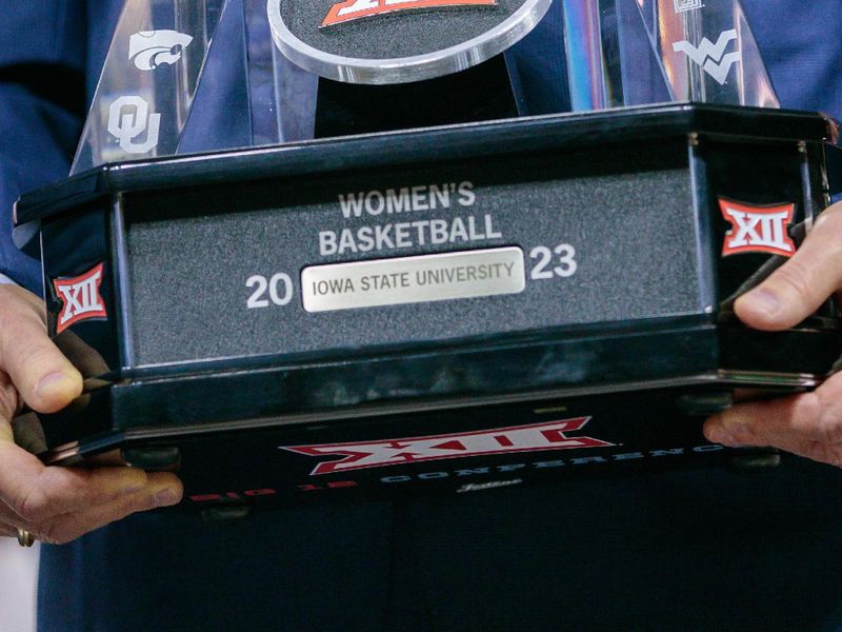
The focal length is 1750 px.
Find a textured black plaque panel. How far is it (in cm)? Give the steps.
Pixel: (516, 210)
Edge pixels: (133, 285), (693, 235)
Apparent size = √((693 - 133)² + (285 - 235)²) = 562 px
Real size ≈ 25.5 cm
Distance = focal length × real size / apparent size = 1750 × 25.5 / 562 = 79.4 cm
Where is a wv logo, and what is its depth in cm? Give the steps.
Pixel: (713, 55)
Edge pixels: (673, 48), (741, 59)
Apparent size = √((741 - 673)² + (59 - 48)²) = 69 px
Real size ≈ 3.4 cm
Distance = focal length × real size / apparent size = 1750 × 3.4 / 69 = 86.2 cm
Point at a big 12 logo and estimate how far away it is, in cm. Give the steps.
Pixel: (758, 229)
Edge pixels: (722, 216), (788, 233)
Apparent size = √((788 - 722)² + (233 - 216)²) = 68 px
Real size ≈ 3.1 cm
Distance = focal length × real size / apparent size = 1750 × 3.1 / 68 = 79.8 cm
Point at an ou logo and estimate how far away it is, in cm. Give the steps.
Pixel: (134, 124)
Edge pixels: (119, 98), (148, 151)
Apparent size = √((148 - 119)² + (151 - 98)²) = 60 px
Real size ≈ 3.1 cm
Distance = focal length × real size / apparent size = 1750 × 3.1 / 60 = 90.4 cm
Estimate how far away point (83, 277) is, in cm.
82.7
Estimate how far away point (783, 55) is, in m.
1.06
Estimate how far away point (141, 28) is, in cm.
93.0
